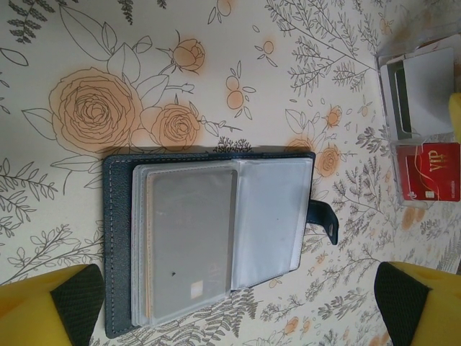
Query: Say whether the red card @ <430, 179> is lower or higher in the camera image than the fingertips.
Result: Higher
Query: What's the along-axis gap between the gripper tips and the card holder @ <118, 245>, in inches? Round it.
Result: 2
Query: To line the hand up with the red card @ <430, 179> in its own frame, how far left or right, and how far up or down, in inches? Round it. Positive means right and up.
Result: (+9, -3)
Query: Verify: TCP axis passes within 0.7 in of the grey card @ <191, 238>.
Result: No
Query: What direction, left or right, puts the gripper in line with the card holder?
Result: left
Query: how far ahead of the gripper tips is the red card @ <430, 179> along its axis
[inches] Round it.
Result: 8
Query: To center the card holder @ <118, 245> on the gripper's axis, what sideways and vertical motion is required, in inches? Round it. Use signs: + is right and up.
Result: (-2, -1)
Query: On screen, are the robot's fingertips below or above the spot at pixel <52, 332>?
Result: Above
